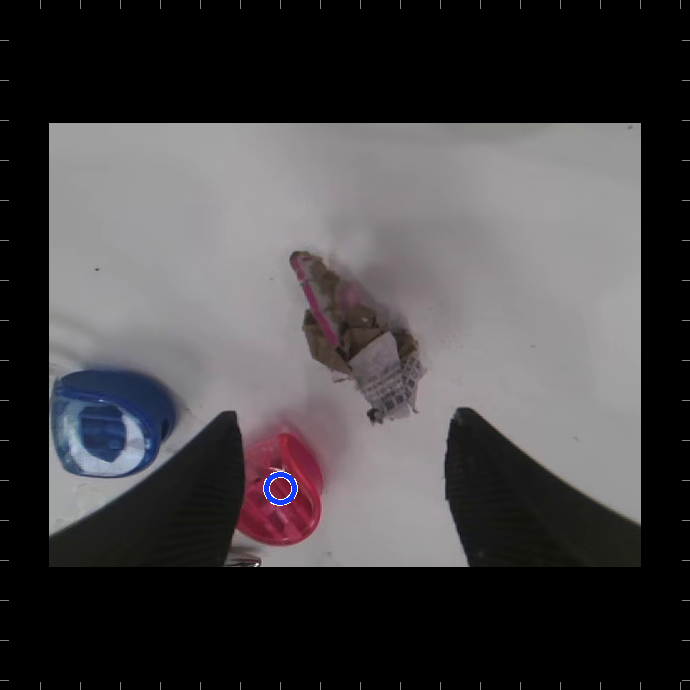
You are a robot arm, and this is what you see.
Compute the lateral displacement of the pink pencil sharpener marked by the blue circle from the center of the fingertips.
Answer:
Relative to the jaws, the side-to-side position of the pink pencil sharpener marked by the blue circle is 2.3 centimeters to the left.
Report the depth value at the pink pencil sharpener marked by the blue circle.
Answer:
The pink pencil sharpener marked by the blue circle is at a depth of 17.3 centimeters.
